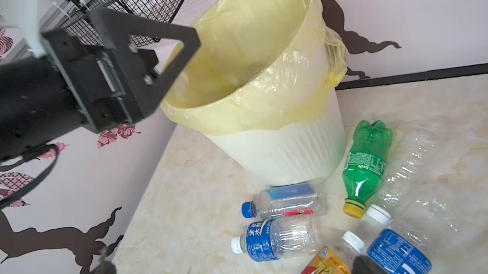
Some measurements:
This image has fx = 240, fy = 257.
Hand placement for shoving the green bottle @ (x=365, y=159) toward the gripper: right or left side of it, from the camera's view?
right

Cutting the print down the middle and keeping only the left piece, would you still have most of the green bottle @ (x=365, y=159)?
no

